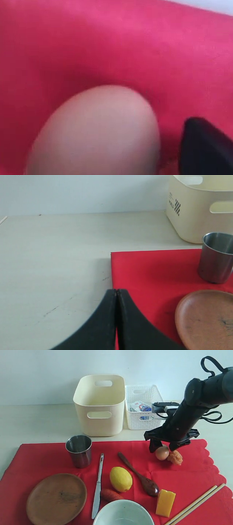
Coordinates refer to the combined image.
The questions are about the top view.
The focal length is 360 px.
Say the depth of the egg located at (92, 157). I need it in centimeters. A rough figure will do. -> 11 centimeters
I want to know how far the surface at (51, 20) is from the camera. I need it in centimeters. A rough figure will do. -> 13 centimeters
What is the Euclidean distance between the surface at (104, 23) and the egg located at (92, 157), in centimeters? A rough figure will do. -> 5 centimeters
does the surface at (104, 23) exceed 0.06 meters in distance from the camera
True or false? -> true
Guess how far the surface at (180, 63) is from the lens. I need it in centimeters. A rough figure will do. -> 13 centimeters
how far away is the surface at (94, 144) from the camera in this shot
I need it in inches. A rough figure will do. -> 4 inches
